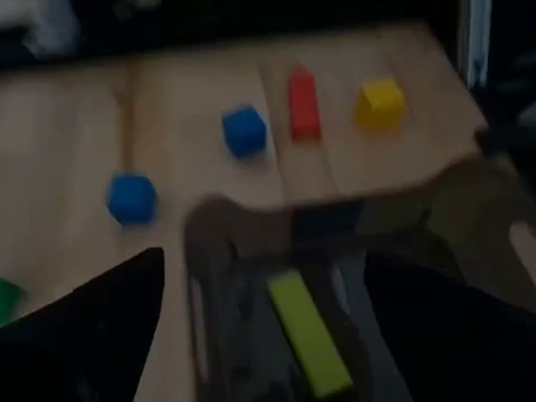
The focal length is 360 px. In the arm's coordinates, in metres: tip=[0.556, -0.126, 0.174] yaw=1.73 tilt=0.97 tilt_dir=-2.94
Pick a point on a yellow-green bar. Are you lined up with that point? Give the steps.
Yellow-green bar: at (306, 336)
Spot straight below the gripper: (270, 372)
Offset right in the image ≈ 0.024 m
Offset up in the image ≈ 0.016 m
Image right, in the arm's axes = (cos(yaw), sin(yaw)) = (cos(1.73), sin(1.73)) = (-0.159, 0.987)
Image up, in the arm's axes = (-sin(yaw), cos(yaw)) = (-0.987, -0.159)
Move = offset right · image right + offset up · image up = 0.024 · (-0.159, 0.987) + 0.016 · (-0.987, -0.159) = (-0.020, 0.021) m
New position = tip + move = (0.556, -0.126) + (-0.020, 0.021) = (0.536, -0.105) m
Distance to move = √((-0.020)² + 0.021²) = 0.029 m
Lined up (within 0.02 m)? 0.029 ≥ 0.02, so no
